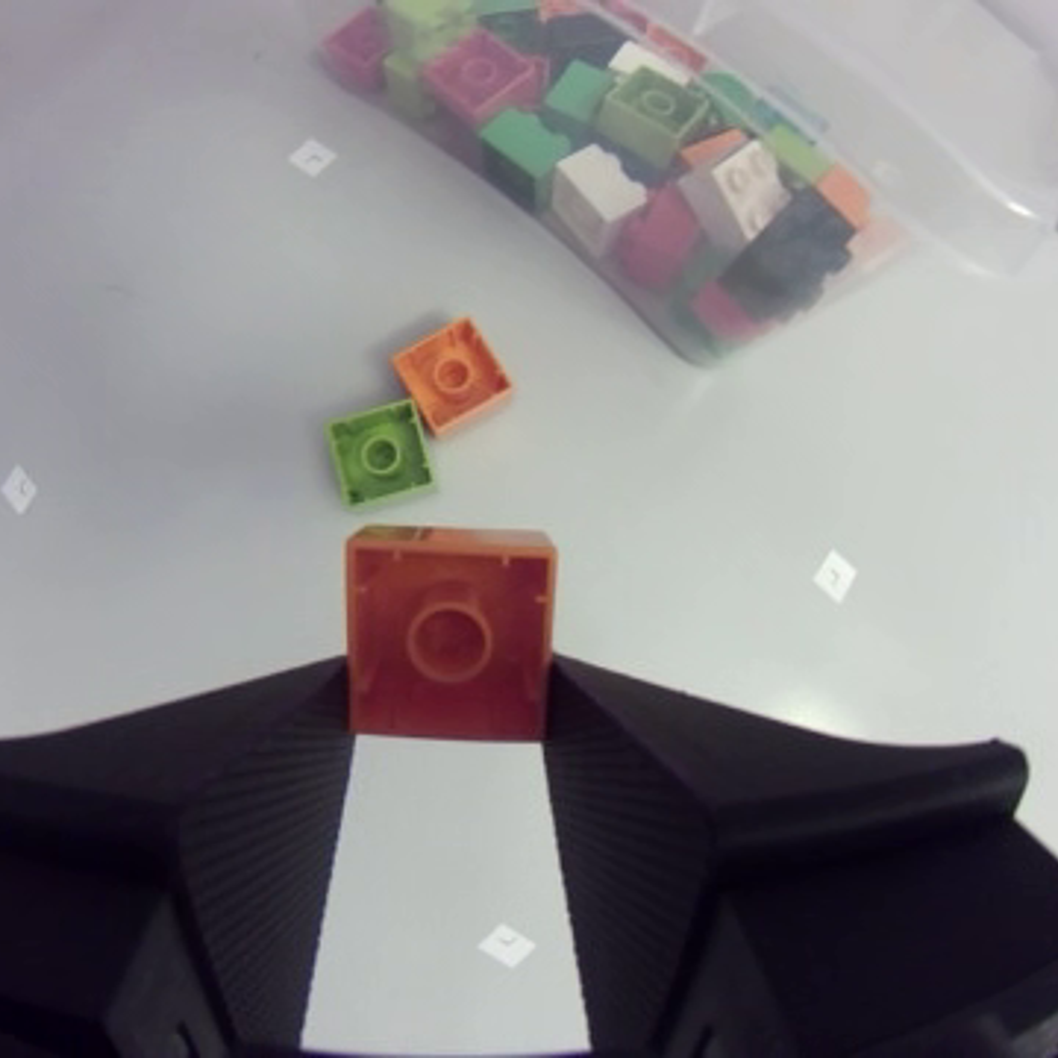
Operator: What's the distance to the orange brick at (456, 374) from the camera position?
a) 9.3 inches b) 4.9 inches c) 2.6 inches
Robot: a
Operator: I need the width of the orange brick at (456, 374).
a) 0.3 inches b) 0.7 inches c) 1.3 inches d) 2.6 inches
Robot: c
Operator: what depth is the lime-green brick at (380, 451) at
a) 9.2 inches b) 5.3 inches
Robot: a
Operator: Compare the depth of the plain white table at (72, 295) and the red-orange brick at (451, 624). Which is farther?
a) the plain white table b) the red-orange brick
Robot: a
